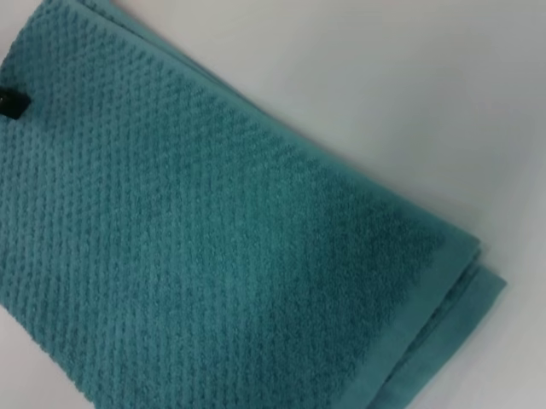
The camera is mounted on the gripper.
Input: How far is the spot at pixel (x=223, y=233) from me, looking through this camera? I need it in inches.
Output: 11.1 in.
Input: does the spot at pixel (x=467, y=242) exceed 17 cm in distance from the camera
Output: Yep.
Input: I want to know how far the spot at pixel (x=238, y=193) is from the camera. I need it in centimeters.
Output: 28.3 cm.
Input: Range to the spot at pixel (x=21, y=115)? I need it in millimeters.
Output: 316 mm.
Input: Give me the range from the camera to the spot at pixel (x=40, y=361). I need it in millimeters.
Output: 305 mm.
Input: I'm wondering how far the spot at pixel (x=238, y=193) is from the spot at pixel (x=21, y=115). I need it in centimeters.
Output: 14.1 cm.
